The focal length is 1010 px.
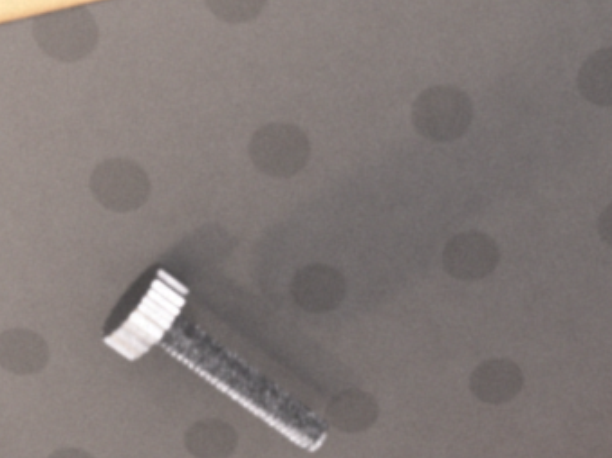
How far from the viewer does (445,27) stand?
0.14 m

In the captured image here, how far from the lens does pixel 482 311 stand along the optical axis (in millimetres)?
167

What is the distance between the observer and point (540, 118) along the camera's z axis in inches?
5.93

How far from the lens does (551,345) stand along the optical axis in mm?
170

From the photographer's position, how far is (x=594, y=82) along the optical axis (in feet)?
0.48
